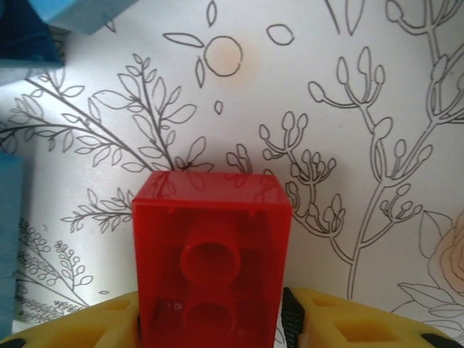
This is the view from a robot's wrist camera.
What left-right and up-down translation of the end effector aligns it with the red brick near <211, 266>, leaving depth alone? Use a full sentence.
To aim the arm at the red brick near <211, 266>, jog it 0.002 meters to the left and 0.027 meters up.
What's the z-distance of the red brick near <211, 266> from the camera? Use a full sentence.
Measured from the camera, the red brick near <211, 266> is 0.068 meters away.
